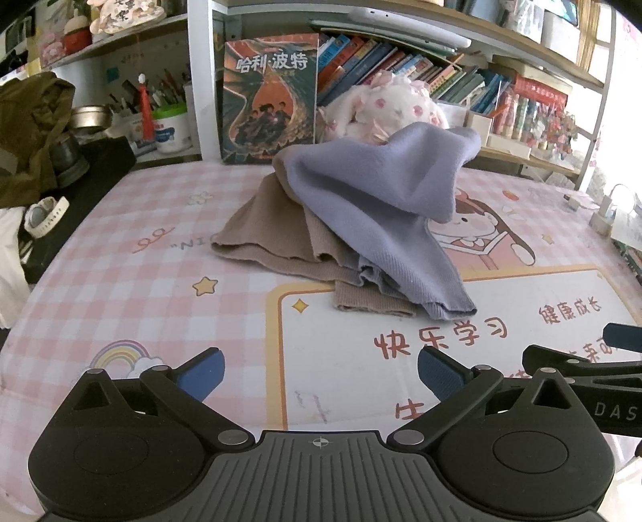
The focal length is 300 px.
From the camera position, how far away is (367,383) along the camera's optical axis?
0.696ft

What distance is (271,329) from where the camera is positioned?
0.807 ft

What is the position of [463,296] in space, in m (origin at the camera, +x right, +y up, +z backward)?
(0.136, -0.019, -0.265)

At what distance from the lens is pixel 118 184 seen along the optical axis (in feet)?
1.497

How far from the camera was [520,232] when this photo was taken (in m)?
0.380

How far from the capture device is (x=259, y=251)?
299 millimetres

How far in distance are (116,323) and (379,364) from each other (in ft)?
0.801

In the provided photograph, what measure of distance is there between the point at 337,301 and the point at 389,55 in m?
0.514

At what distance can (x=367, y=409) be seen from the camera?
0.197 m

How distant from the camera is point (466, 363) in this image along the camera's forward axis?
0.224 meters

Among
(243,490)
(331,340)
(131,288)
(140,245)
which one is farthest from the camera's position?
(140,245)

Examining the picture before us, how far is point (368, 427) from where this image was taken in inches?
7.36

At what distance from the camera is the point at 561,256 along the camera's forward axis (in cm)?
34.4

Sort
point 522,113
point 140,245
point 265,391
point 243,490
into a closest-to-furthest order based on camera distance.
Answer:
point 243,490 → point 265,391 → point 140,245 → point 522,113

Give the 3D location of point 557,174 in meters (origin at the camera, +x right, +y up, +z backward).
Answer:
(0.661, 0.286, -0.612)

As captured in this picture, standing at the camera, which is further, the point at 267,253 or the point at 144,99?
the point at 144,99

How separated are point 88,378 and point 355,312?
8.58 inches

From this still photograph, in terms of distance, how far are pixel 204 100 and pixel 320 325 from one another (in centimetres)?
44.7

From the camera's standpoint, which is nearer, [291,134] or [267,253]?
[267,253]

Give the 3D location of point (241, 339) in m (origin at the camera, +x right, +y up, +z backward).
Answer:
(-0.066, -0.052, -0.236)

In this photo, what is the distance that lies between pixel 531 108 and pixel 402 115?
0.429 metres

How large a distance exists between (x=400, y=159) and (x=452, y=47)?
38.4 cm

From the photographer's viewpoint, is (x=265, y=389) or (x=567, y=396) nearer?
(x=567, y=396)
